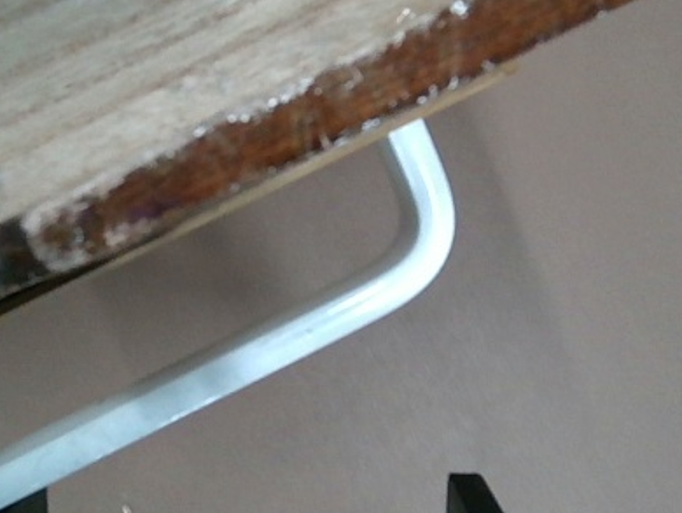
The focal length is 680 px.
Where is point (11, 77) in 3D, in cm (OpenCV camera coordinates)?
(-7.8, -4.2, 15.4)

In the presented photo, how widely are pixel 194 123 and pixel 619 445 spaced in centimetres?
26.5

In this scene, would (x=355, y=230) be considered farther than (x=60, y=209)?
Yes

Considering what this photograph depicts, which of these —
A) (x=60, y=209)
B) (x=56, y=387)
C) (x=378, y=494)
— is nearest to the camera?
(x=60, y=209)

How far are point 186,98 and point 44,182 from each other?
0.083 ft

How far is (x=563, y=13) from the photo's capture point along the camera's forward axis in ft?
0.355

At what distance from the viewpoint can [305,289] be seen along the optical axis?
273mm

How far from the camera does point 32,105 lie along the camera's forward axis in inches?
6.11

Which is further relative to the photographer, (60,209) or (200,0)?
(200,0)

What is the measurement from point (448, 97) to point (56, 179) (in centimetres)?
6.3

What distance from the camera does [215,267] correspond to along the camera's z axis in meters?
0.267

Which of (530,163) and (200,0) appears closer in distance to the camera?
(200,0)

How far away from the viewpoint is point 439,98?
0.109m

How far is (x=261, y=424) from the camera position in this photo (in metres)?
0.274

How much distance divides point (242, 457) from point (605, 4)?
22.0cm

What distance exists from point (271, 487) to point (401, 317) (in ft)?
0.286

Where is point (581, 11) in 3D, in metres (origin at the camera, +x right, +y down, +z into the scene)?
(0.038, -0.038, 0.109)

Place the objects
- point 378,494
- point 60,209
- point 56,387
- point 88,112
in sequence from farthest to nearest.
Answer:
point 378,494
point 56,387
point 88,112
point 60,209

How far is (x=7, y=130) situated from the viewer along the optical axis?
0.507 ft

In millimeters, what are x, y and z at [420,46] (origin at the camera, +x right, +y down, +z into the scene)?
(12, -32, 106)

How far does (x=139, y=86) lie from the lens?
0.158 metres

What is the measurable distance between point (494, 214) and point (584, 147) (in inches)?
1.88

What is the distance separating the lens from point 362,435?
0.281 metres
